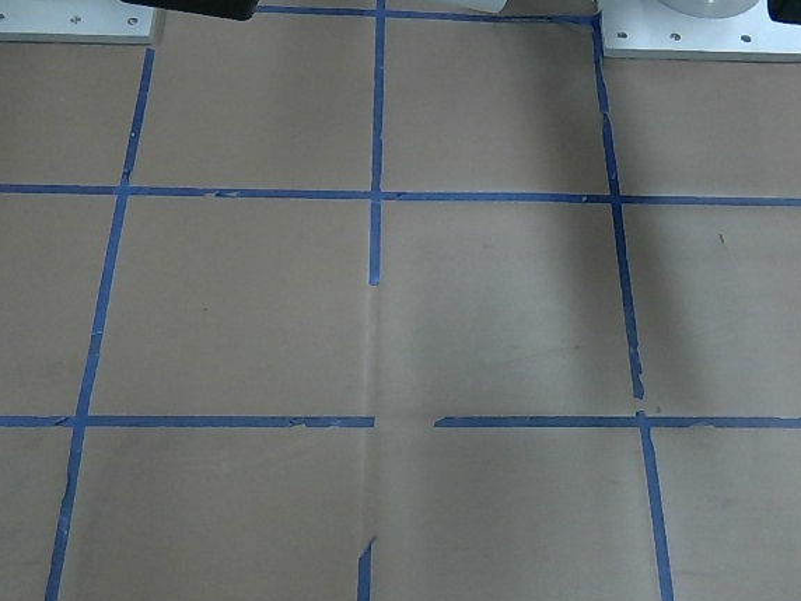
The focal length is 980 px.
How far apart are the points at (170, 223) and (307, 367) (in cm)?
20.7
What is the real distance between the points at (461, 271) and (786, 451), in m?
0.336
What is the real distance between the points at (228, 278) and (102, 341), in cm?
12.5
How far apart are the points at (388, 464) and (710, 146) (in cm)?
47.9
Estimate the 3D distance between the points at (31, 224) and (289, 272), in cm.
25.5
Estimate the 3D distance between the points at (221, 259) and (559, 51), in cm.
43.5
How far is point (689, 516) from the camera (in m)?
0.824
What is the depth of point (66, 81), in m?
1.027
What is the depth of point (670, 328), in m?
0.910
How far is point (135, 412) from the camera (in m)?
0.844
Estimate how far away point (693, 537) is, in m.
0.814
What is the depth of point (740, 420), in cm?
86.7
